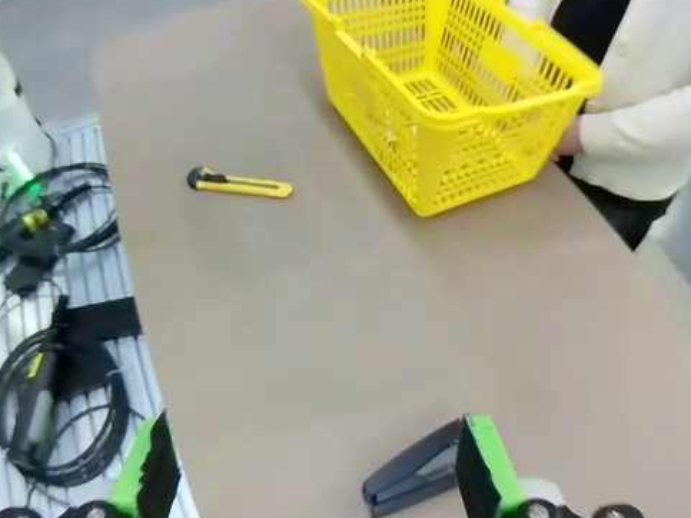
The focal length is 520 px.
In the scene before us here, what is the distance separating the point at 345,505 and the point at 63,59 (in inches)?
115.58

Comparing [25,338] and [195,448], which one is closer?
[195,448]

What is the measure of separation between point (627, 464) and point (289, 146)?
586 mm

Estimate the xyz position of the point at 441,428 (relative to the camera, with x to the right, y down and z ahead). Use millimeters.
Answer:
(91, 158, 463)

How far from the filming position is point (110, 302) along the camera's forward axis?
0.713 meters

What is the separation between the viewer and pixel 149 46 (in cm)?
89.6

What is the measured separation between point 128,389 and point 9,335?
23.7 centimetres

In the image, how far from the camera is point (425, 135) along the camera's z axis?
501 mm

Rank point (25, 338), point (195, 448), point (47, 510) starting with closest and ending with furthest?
point (195, 448) < point (47, 510) < point (25, 338)

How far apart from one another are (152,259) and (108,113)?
0.335 meters

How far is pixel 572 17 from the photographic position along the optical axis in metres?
0.683

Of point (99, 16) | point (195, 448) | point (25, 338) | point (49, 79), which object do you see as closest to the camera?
point (195, 448)

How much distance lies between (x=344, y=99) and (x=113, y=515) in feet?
2.178

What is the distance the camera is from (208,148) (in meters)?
0.715

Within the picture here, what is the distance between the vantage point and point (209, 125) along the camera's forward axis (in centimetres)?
74.6

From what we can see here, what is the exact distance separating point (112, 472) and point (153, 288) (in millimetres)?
251

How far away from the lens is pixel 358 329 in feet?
1.793

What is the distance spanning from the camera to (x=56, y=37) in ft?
8.733

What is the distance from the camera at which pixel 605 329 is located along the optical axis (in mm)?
548

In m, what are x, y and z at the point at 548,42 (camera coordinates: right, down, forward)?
(0.256, -0.268, 0.575)

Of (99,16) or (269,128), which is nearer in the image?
(269,128)

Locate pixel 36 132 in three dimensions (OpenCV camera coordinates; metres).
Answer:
(-0.590, -0.247, 0.852)

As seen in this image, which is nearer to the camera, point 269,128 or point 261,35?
point 269,128
